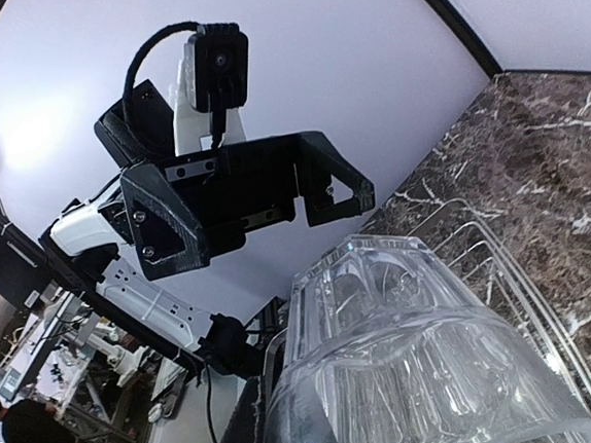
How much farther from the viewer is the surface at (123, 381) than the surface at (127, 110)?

About 39.3 inches.

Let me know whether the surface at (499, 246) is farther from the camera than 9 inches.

Yes.

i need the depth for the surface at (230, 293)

About 31.1 inches.

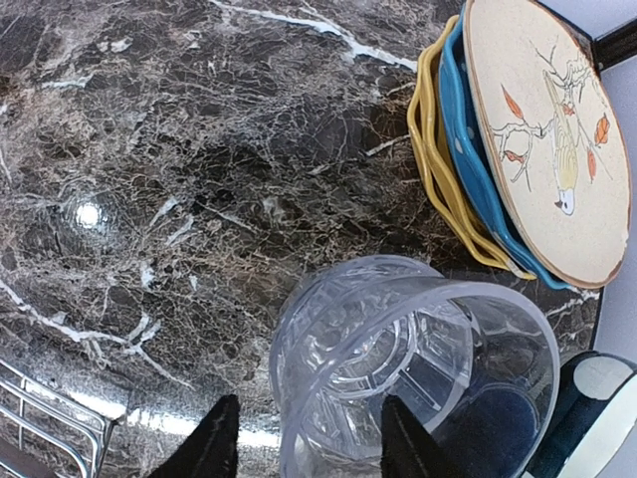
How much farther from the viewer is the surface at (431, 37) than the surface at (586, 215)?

About 2.0 inches.

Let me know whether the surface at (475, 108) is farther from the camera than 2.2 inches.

Yes.

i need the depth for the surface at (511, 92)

About 6.3 inches.

